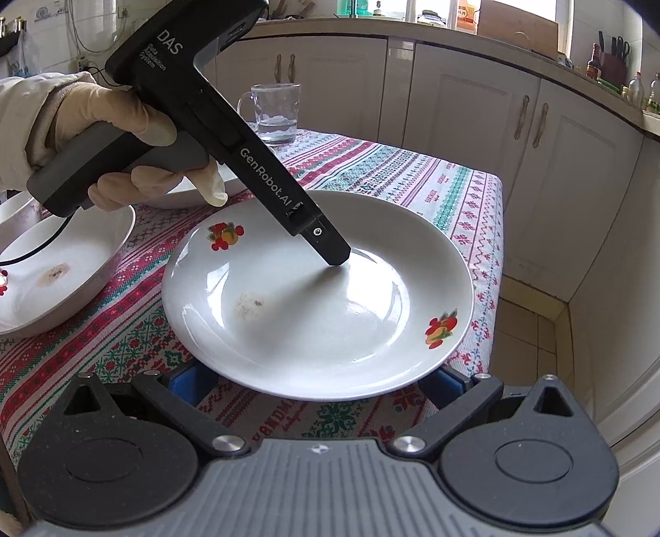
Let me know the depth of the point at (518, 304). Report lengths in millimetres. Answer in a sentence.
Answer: The distance between the lens and the point at (518, 304) is 972 mm.
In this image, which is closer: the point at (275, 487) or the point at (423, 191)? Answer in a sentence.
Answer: Comparing the point at (275, 487) with the point at (423, 191), the nearer to the camera is the point at (275, 487).
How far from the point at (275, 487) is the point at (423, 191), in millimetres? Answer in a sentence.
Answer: The point at (275, 487) lies at a distance from the point at (423, 191) of about 343 mm.
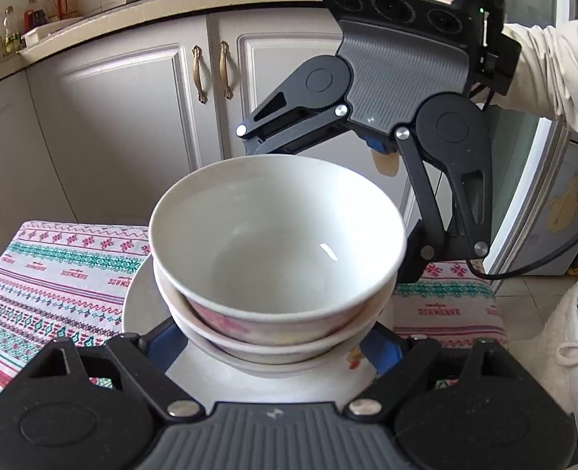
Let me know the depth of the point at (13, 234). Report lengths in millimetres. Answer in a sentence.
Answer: The distance between the lens and the point at (13, 234) is 649 mm.
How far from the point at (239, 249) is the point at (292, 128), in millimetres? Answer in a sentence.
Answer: The point at (239, 249) lies at a distance from the point at (292, 128) of about 77 mm.
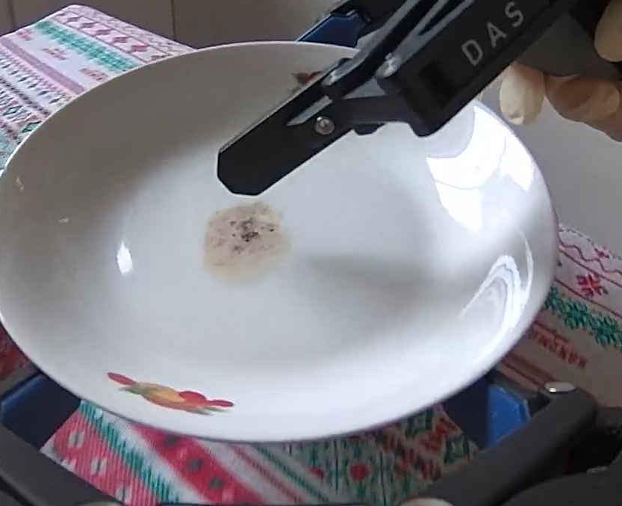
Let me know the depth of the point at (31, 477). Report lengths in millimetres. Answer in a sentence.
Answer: The distance between the lens and the point at (31, 477) is 64 mm.
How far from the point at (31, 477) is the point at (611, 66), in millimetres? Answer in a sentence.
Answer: The point at (31, 477) lies at a distance from the point at (611, 66) of about 211 mm.
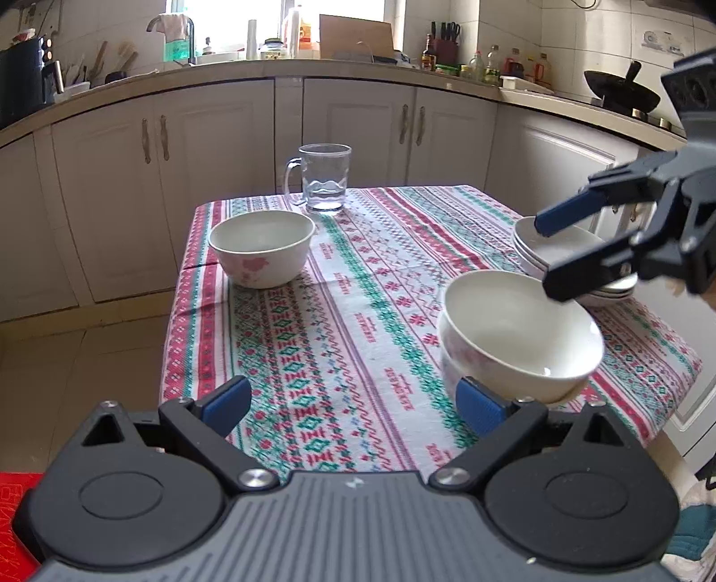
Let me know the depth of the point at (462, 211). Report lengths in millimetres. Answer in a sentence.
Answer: The distance between the lens and the point at (462, 211) is 534 mm.
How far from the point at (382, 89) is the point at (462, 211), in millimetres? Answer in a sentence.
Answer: The point at (382, 89) lies at a distance from the point at (462, 211) of about 646 mm.
